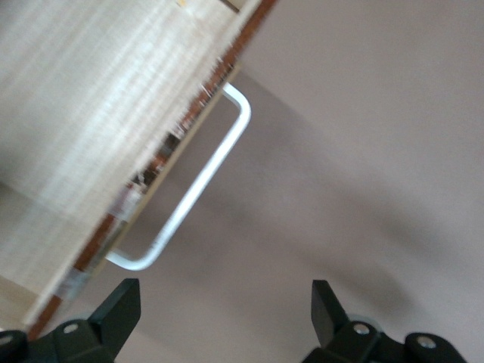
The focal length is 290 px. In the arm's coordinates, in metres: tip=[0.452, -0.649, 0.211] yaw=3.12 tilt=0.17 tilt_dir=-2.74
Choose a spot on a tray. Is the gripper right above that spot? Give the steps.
Tray: pixel (82, 128)
Going straight down, the gripper lands at: (210, 229)
Error right in the image ≈ -0.120 m
Error up in the image ≈ 0.115 m
Image right, in the arm's axes = (cos(yaw), sin(yaw)) = (cos(3.12), sin(3.12)) = (-1.000, 0.022)
Image up, in the arm's axes = (-sin(yaw), cos(yaw)) = (-0.022, -1.000)
Move = error right × image right + error up × image up = -0.120 × (-1.000, 0.022) + 0.115 × (-0.022, -1.000) = (0.117, -0.118) m
Goal = tip + move = (0.452, -0.649) + (0.117, -0.118) = (0.569, -0.767) m
Distance to move = √(0.117² + (-0.118)²) = 0.166 m
Lined up (within 0.02 m)? 0.166 ≥ 0.02, so no
